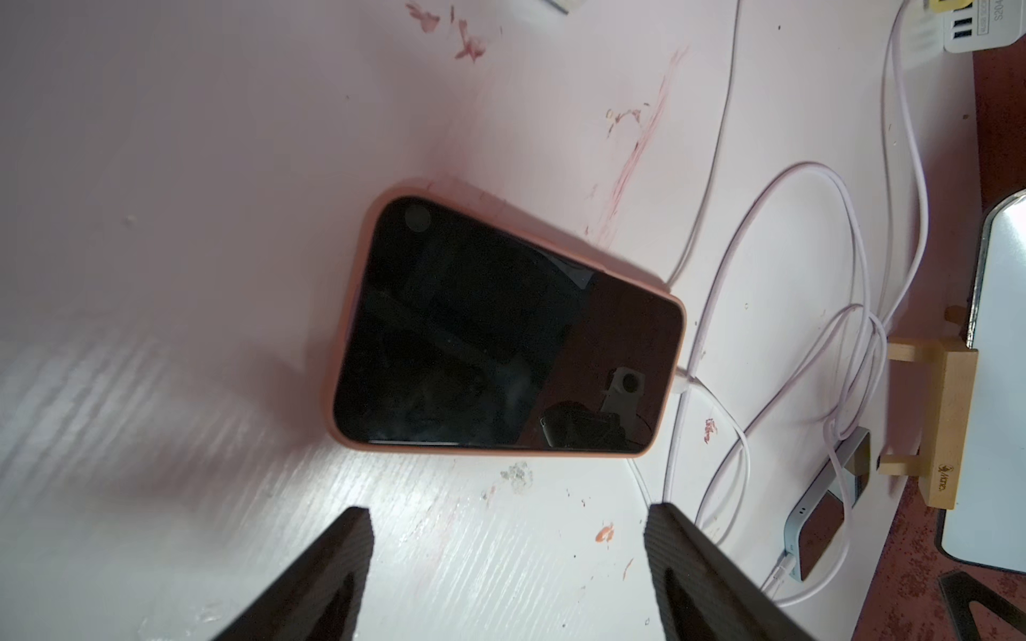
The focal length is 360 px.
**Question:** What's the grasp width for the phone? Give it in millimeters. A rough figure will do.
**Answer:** About 77 mm.

